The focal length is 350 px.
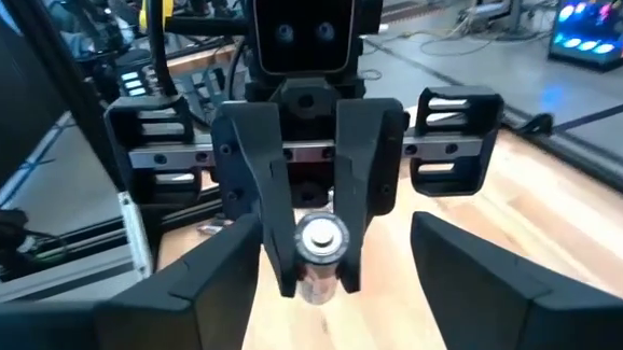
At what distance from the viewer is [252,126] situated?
144mm

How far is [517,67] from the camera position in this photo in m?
3.080

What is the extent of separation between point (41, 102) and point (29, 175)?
806 millimetres

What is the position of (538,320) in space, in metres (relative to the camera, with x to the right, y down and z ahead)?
(0.037, 0.024, 0.058)

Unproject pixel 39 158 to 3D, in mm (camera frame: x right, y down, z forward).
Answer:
(-2553, -151, 3199)

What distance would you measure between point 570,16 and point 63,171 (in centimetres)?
446.3

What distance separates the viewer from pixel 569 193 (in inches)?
21.83

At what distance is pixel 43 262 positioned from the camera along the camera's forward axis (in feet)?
2.056

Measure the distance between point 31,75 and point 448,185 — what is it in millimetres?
4260

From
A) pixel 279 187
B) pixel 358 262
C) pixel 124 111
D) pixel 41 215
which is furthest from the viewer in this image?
pixel 41 215

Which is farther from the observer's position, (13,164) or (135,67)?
(13,164)

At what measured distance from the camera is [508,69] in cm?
309.7

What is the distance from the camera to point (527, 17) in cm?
367.2

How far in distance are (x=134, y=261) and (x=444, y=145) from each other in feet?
1.830

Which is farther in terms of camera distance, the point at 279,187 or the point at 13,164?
the point at 13,164

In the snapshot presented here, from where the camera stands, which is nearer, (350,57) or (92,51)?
(350,57)

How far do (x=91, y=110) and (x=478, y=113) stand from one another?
53.9 cm

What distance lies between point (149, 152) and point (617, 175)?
670 mm

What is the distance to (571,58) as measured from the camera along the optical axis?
2.991 meters

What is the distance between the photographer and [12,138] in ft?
9.575

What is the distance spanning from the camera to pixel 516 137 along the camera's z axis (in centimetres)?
70.4

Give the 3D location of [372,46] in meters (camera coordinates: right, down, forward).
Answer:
(0.743, -1.569, 4.279)

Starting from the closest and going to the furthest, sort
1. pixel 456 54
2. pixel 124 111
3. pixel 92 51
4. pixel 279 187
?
pixel 279 187, pixel 124 111, pixel 92 51, pixel 456 54
